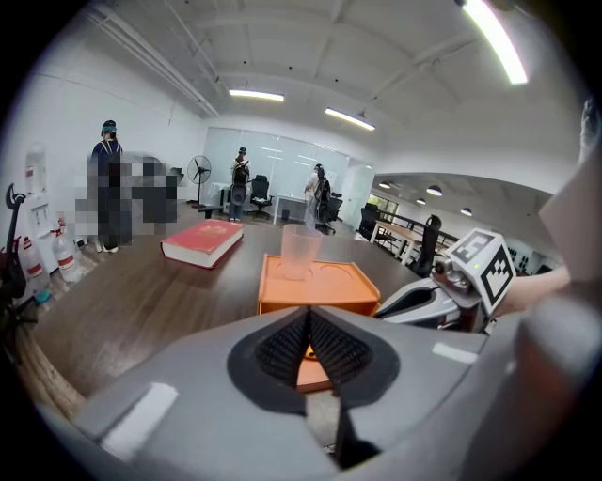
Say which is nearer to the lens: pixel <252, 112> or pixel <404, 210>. pixel <252, 112>
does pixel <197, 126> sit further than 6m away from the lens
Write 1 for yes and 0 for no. 0
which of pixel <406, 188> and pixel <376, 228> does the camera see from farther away pixel <406, 188>
